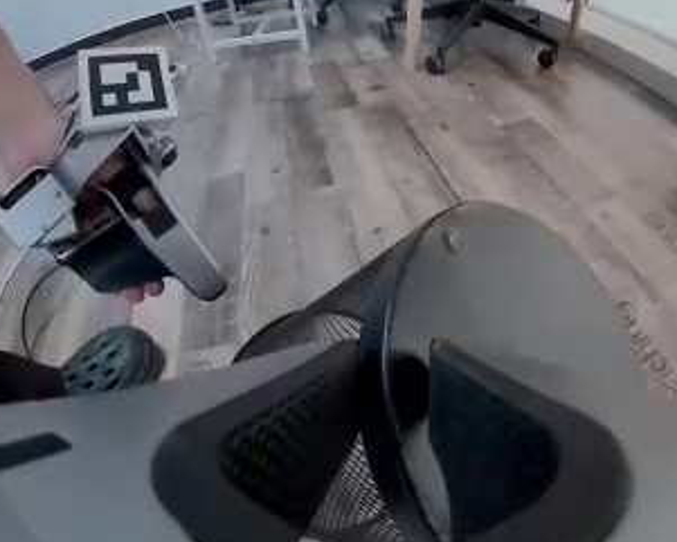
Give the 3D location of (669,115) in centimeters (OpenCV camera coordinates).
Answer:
(90.6, -37.7, 60.2)

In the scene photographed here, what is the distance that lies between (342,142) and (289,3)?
5.143ft

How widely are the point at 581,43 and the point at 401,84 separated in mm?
774

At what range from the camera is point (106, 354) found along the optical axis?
44.9cm

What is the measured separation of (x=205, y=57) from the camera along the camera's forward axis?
125.8cm

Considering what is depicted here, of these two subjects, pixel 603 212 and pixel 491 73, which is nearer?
pixel 603 212

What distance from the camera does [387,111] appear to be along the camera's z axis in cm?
78.7

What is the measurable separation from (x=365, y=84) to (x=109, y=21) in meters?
2.134

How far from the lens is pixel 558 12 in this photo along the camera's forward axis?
950 mm

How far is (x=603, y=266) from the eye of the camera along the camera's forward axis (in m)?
0.445

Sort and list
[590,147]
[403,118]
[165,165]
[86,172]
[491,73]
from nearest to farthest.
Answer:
[86,172], [165,165], [590,147], [403,118], [491,73]

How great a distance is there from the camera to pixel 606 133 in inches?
23.86

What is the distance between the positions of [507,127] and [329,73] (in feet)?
1.991

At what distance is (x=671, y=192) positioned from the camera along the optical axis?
0.479 m

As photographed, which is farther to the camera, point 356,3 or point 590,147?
point 356,3

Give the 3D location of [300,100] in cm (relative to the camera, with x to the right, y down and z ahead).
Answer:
(-12.1, -47.7, 88.9)

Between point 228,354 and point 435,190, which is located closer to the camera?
point 228,354

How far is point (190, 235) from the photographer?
234mm

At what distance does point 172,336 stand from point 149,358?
0.057 metres

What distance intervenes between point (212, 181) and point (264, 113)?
0.932 ft

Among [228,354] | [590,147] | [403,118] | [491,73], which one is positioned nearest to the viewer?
[228,354]

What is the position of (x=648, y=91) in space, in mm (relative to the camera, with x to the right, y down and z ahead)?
(947, -503, 677)

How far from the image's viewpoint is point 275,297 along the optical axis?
1.745ft
